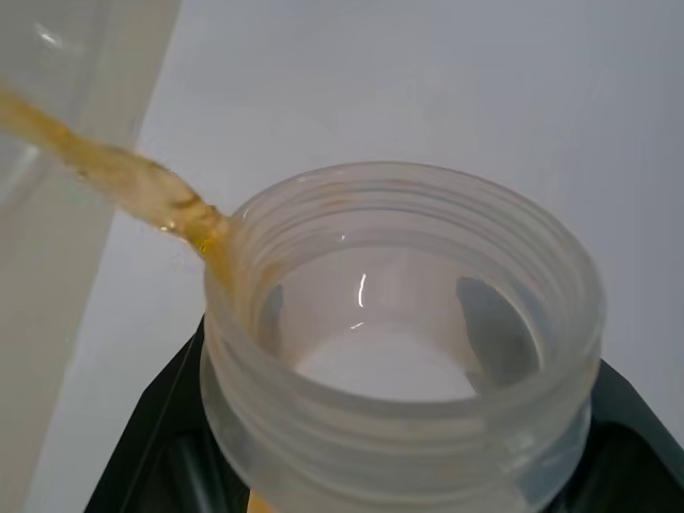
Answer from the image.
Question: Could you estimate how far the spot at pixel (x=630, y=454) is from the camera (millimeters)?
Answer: Estimated at 63 mm.

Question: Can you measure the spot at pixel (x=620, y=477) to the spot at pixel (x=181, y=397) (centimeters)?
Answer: About 6.8 cm, straight-line.

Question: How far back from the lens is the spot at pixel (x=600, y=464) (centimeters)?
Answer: Depth: 6.6 cm.

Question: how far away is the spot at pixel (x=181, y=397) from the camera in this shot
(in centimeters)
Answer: Depth: 6.5 cm.

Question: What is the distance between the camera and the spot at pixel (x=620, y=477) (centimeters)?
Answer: Its depth is about 6.3 cm.

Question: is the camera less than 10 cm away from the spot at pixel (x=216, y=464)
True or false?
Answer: true

